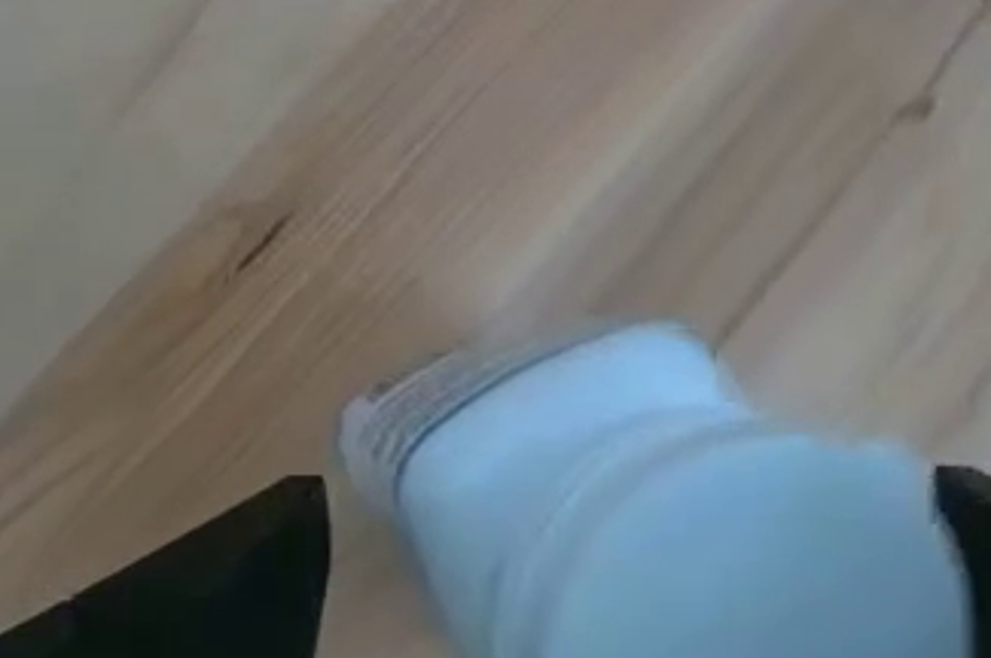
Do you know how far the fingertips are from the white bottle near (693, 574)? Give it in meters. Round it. About 0.03 meters
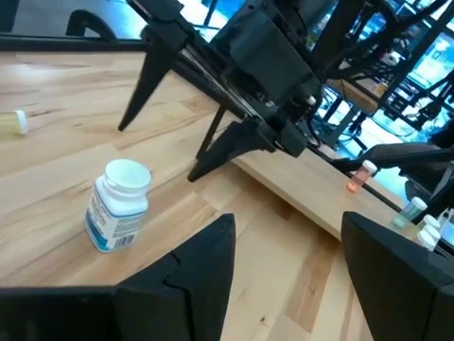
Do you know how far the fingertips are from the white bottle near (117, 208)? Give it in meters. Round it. About 0.21 meters
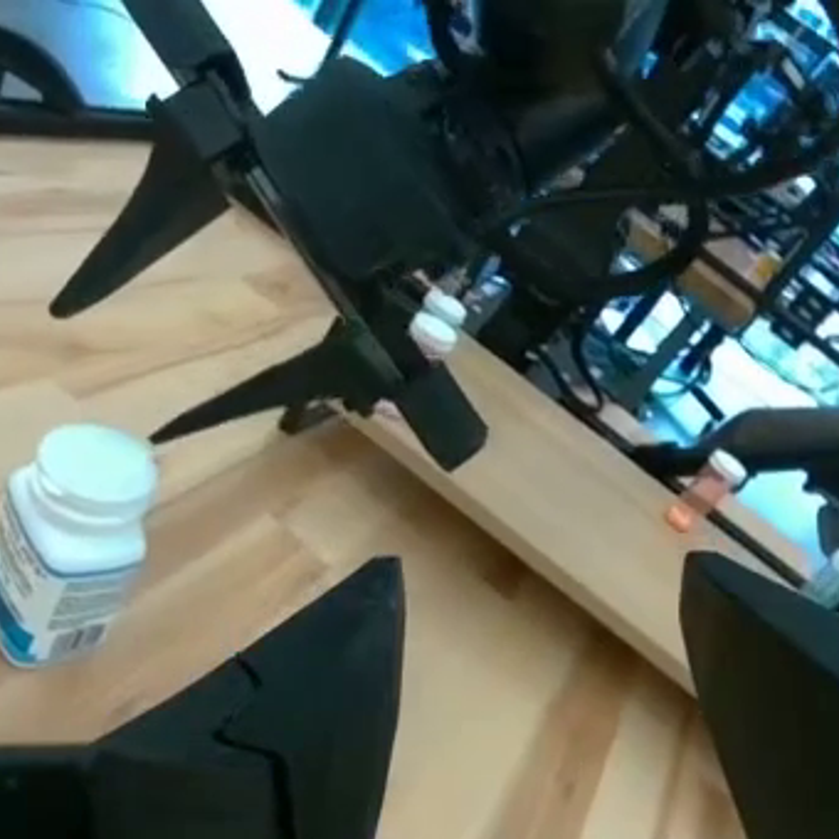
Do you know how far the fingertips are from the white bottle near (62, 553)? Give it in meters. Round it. About 0.21 meters
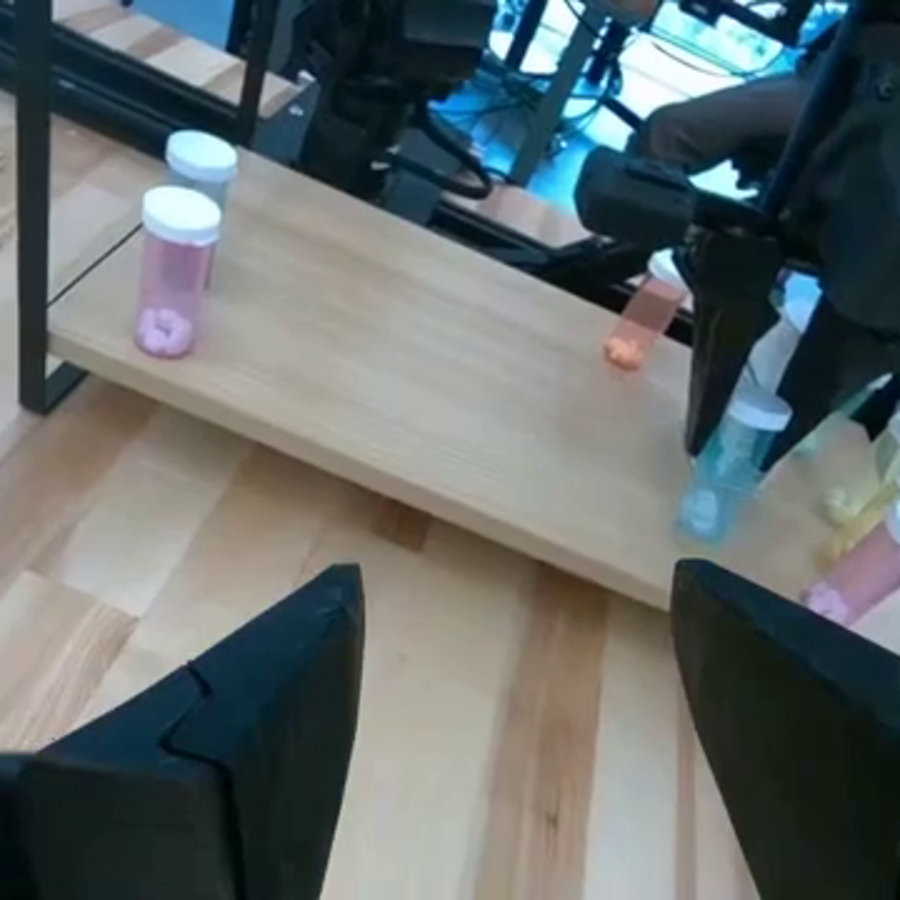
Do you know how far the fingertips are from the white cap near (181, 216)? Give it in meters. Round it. About 0.22 meters
